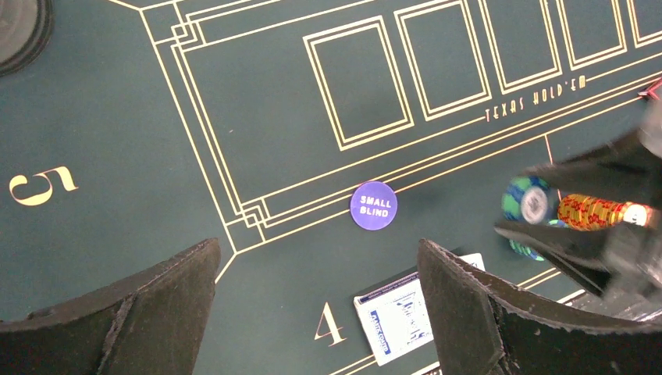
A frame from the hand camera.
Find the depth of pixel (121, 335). 77mm
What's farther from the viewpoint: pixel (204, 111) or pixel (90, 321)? Pixel (204, 111)
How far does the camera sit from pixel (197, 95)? 286mm
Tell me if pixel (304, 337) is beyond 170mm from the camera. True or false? True
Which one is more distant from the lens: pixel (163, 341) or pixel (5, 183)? Pixel (5, 183)
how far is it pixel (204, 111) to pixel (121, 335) 243mm
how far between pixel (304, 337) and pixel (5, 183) 281mm
